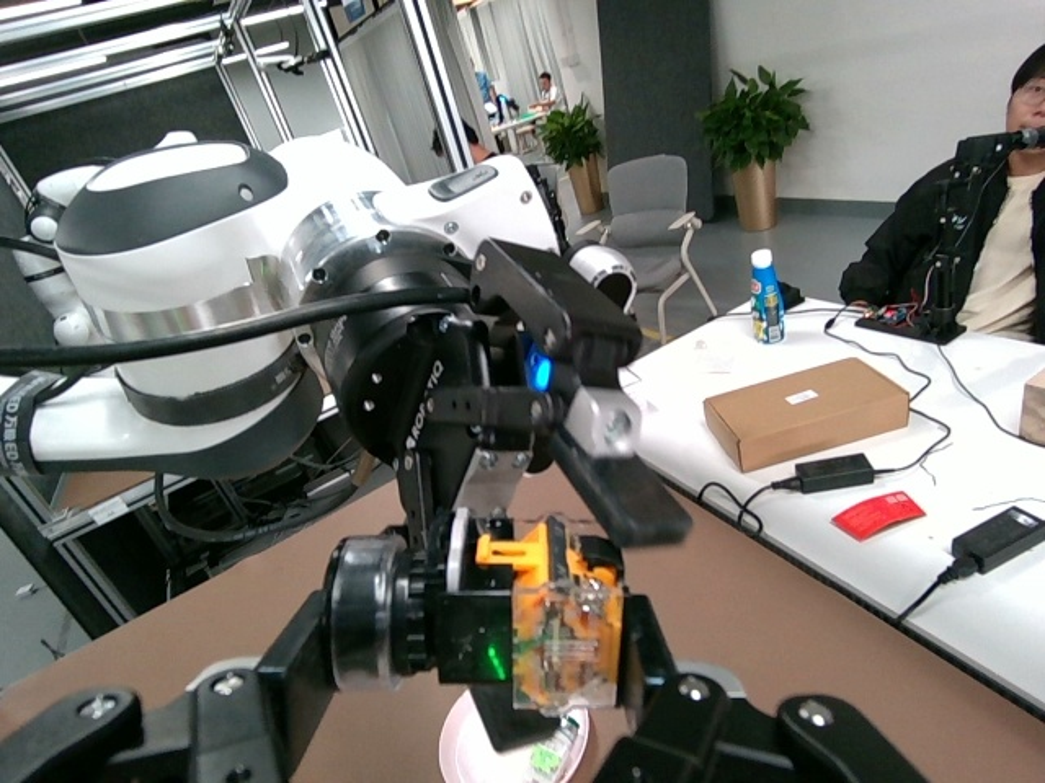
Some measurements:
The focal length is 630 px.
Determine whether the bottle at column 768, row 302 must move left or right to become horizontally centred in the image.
left
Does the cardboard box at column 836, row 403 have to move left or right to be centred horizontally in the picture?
left
